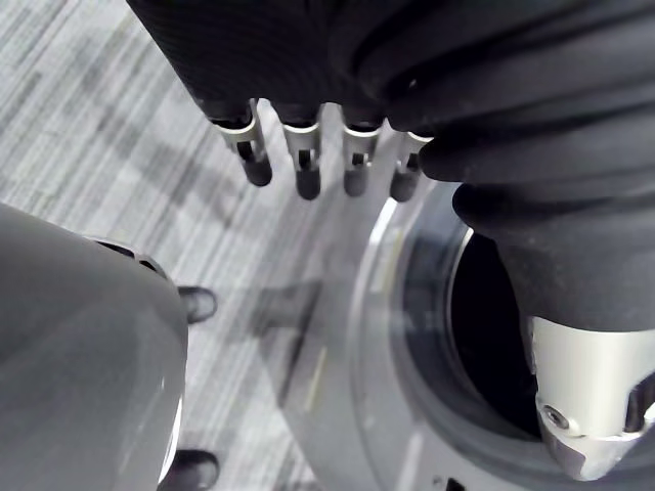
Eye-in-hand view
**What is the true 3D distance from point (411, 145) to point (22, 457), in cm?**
16.7 cm.

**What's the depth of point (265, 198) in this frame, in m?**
0.631 m.

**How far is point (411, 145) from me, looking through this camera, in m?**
0.112 m.

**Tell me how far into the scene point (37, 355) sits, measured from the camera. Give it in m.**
0.111 m.

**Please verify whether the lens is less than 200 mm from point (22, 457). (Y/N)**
Y.

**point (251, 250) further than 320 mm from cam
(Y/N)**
Y.

